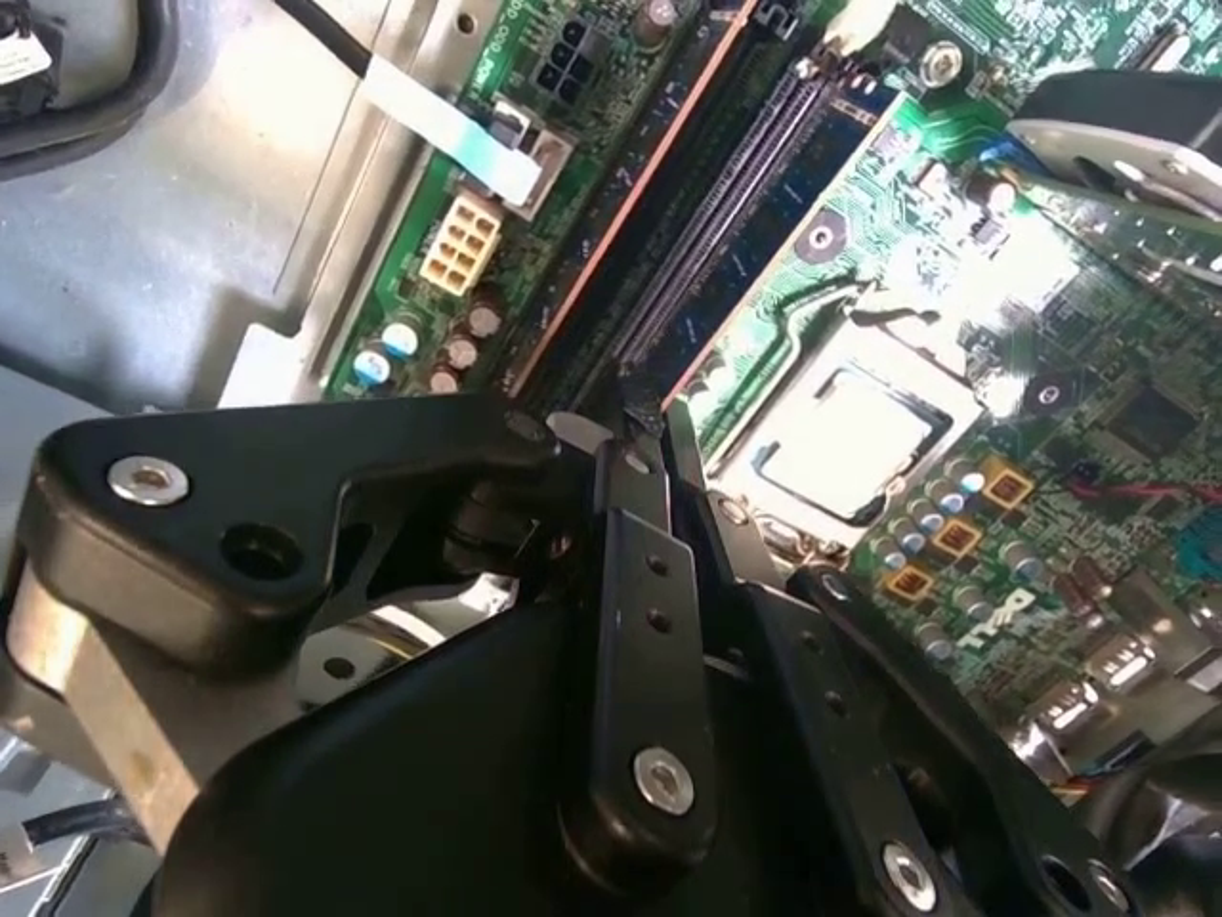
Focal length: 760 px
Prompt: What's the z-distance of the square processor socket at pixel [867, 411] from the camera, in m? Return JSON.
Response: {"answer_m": 0.185}

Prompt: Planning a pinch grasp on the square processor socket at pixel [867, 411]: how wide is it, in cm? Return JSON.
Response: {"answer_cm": 5.5}

